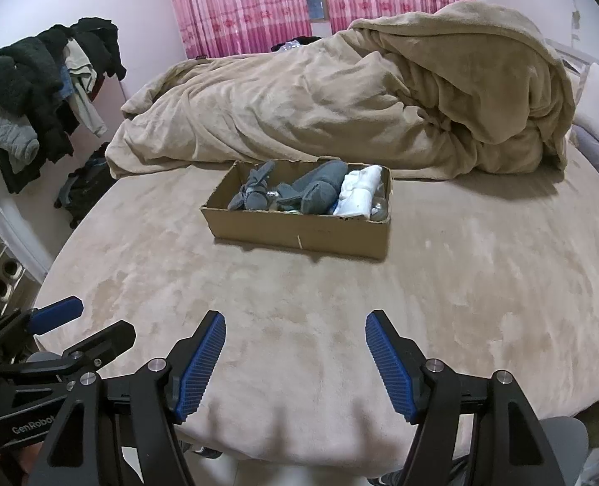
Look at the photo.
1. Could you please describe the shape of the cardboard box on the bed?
It is a shallow, open-topped rectangular box.
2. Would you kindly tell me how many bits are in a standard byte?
Eight bits.
3. What depth does the camera see the crumpled tan duvet at x=341, y=97 at, in millimetres?
386 mm.
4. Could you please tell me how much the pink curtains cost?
Sorry, the photo can't show that.
5. Compute the depth of the shallow cardboard box at x=299, y=231 in camera coordinates. Give it in millimetres.
319 mm.
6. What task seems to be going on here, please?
Probably sorting or packing rolled fabric items.
